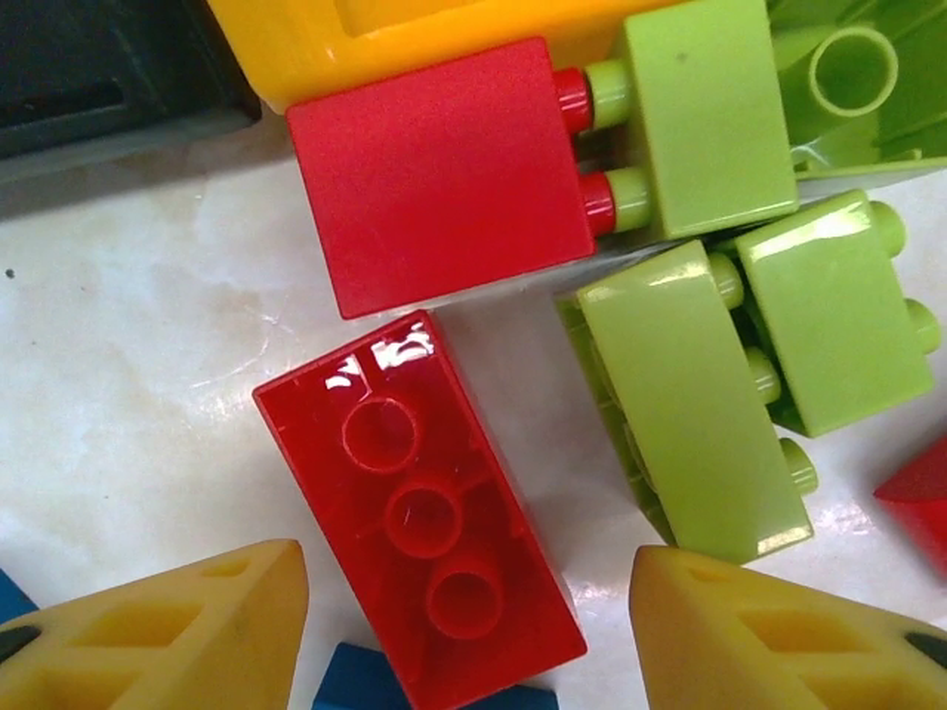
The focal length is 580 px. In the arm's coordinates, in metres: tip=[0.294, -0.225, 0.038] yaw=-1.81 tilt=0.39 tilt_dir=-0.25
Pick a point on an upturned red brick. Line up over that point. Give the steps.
Upturned red brick: pixel (423, 519)
Where the gripper would land: (468, 564)
Gap right in the picture ≈ -0.008 m
Gap up in the picture ≈ 0.006 m
Picture right, in the arm's axes = (cos(yaw), sin(yaw)) = (cos(-1.81), sin(-1.81)) = (-0.237, -0.972)
Picture up, in the arm's axes = (-sin(yaw), cos(yaw)) = (0.972, -0.237)
Move = gap right × picture right + gap up × picture up = -0.008 × (-0.237, -0.972) + 0.006 × (0.972, -0.237) = (0.008, 0.006) m
Target = tip + move = (0.294, -0.225) + (0.008, 0.006) = (0.302, -0.219) m
Distance to move = √(0.008² + 0.006²) = 0.010 m
Lined up before the move (within 0.02 m)? 0.010 < 0.02, so yes
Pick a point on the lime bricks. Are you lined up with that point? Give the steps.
Lime bricks: pixel (688, 400)
Where the gripper would land: (468, 564)
Gap right in the picture ≈ 0.032 m
Gap up in the picture ≈ 0.029 m
Picture right, in the arm's axes = (cos(yaw), sin(yaw)) = (cos(-1.81), sin(-1.81)) = (-0.237, -0.972)
Picture up, in the arm's axes = (-sin(yaw), cos(yaw)) = (0.972, -0.237)
Move = gap right × picture right + gap up × picture up = 0.032 × (-0.237, -0.972) + 0.029 × (0.972, -0.237) = (0.021, -0.038) m
Target = tip + move = (0.294, -0.225) + (0.021, -0.038) = (0.315, -0.263) m
Distance to move = √(0.021² + (-0.038)²) = 0.043 m
Lined up (within 0.02 m)? 0.043 ≥ 0.02, so no
